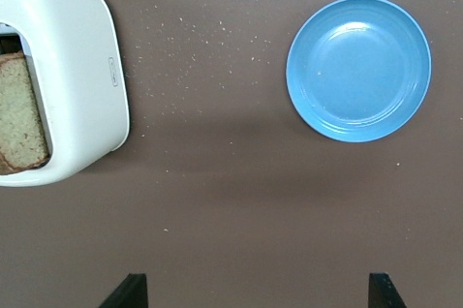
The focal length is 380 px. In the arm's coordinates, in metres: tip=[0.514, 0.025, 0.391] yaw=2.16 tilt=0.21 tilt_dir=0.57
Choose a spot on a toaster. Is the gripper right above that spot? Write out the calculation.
Toaster: pixel (54, 19)
Going straight down, the gripper lands at: (276, 101)
Gap right in the picture ≈ -0.217 m
Gap up in the picture ≈ 0.118 m
Picture right, in the arm's axes = (cos(yaw), sin(yaw)) = (cos(2.16), sin(2.16)) = (-0.556, 0.831)
Picture up, in the arm's axes = (-sin(yaw), cos(yaw)) = (-0.831, -0.556)
Move = gap right × picture right + gap up × picture up = -0.217 × (-0.556, 0.831) + 0.118 × (-0.831, -0.556) = (0.023, -0.246) m
Target = tip + move = (0.514, 0.025) + (0.023, -0.246) = (0.537, -0.221) m
Distance to move = √(0.023² + (-0.246)²) = 0.247 m
Lined up (within 0.02 m)? 0.247 ≥ 0.02, so no
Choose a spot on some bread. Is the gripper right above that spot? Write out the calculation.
Bread: pixel (7, 136)
Going straight down, the gripper lands at: (276, 101)
Gap right in the picture ≈ -0.240 m
Gap up in the picture ≈ 0.017 m (measured parallel to the ground, though from here the point appears below the landing spot)
Picture right, in the arm's axes = (cos(yaw), sin(yaw)) = (cos(2.16), sin(2.16)) = (-0.556, 0.831)
Picture up, in the arm's axes = (-sin(yaw), cos(yaw)) = (-0.831, -0.556)
Move = gap right × picture right + gap up × picture up = -0.240 × (-0.556, 0.831) + 0.017 × (-0.831, -0.556) = (0.119, -0.209) m
Target = tip + move = (0.514, 0.025) + (0.119, -0.209) = (0.633, -0.184) m
Distance to move = √(0.119² + (-0.209)²) = 0.241 m
Lined up (within 0.02 m)? 0.241 ≥ 0.02, so no
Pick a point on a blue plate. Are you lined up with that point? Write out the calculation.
Blue plate: pixel (358, 65)
Going straight down, the gripper lands at: (276, 101)
Gap right in the picture ≈ 0.117 m
Gap up in the picture ≈ 0.051 m
Picture right, in the arm's axes = (cos(yaw), sin(yaw)) = (cos(2.16), sin(2.16)) = (-0.556, 0.831)
Picture up, in the arm's axes = (-sin(yaw), cos(yaw)) = (-0.831, -0.556)
Move = gap right × picture right + gap up × picture up = 0.117 × (-0.556, 0.831) + 0.051 × (-0.831, -0.556) = (-0.107, 0.069) m
Target = tip + move = (0.514, 0.025) + (-0.107, 0.069) = (0.407, 0.094) m
Distance to move = √((-0.107)² + 0.069²) = 0.127 m
Lined up (within 0.02 m)? 0.127 ≥ 0.02, so no
